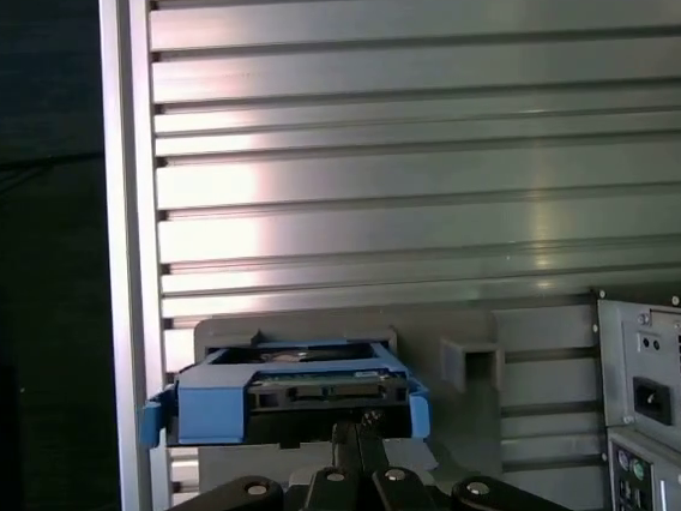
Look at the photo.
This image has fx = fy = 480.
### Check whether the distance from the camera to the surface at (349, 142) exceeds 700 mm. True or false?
False

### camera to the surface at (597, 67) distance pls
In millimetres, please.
Around 356 mm

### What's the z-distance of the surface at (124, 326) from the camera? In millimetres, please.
Around 335 mm

